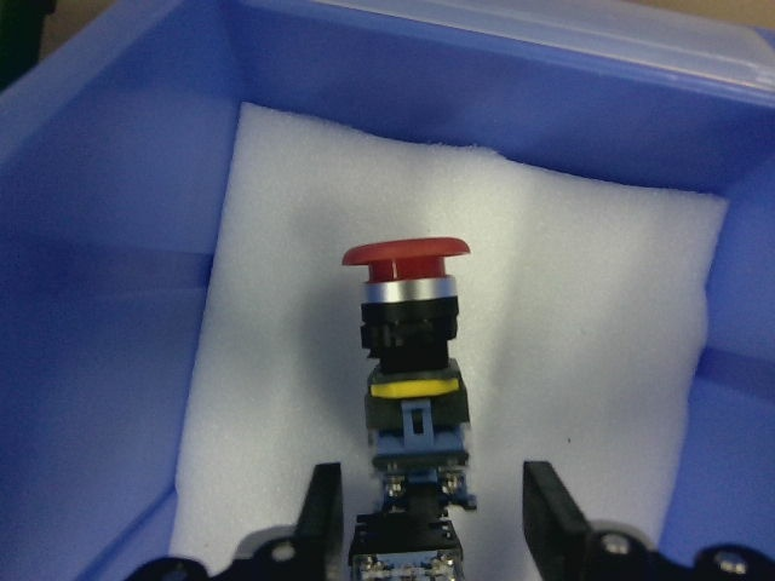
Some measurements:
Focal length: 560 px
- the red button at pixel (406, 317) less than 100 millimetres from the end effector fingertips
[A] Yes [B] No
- A
